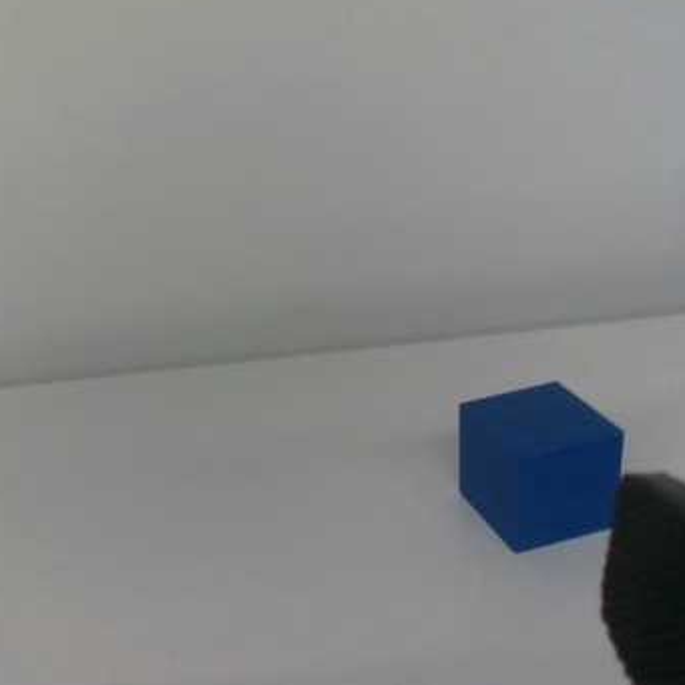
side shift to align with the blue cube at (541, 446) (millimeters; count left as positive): -136
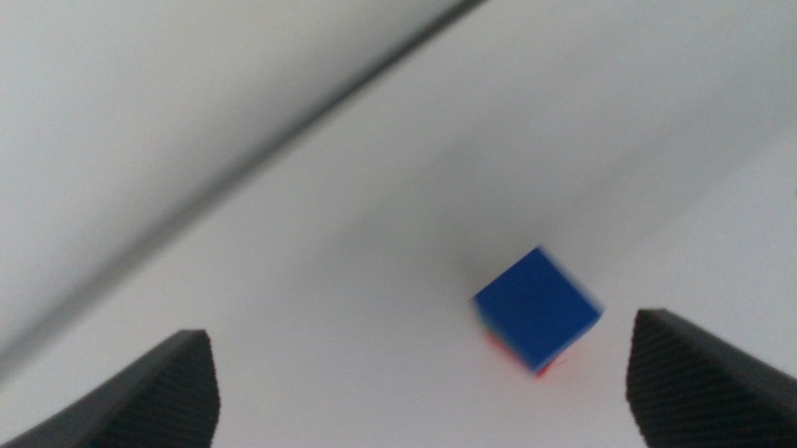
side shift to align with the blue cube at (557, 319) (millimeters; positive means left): -81
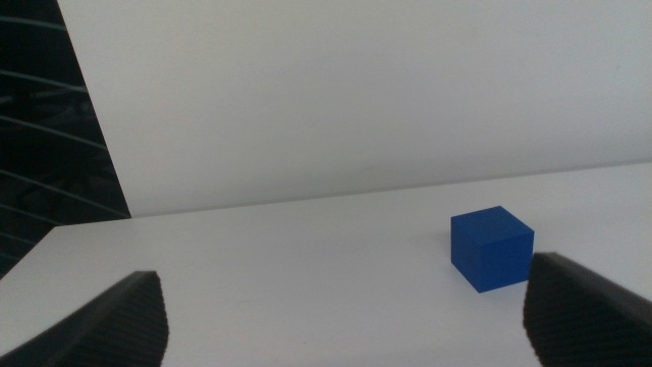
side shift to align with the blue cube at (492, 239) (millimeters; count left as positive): -136
